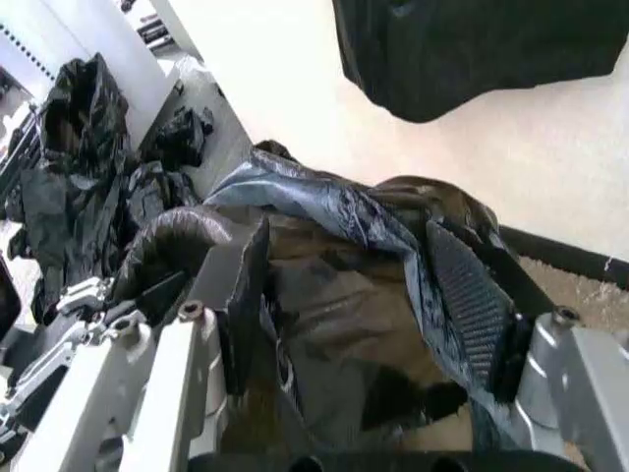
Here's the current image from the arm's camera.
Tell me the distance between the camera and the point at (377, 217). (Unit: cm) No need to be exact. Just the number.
11
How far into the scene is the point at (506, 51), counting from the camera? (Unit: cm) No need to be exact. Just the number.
31
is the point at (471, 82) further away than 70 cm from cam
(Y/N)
N
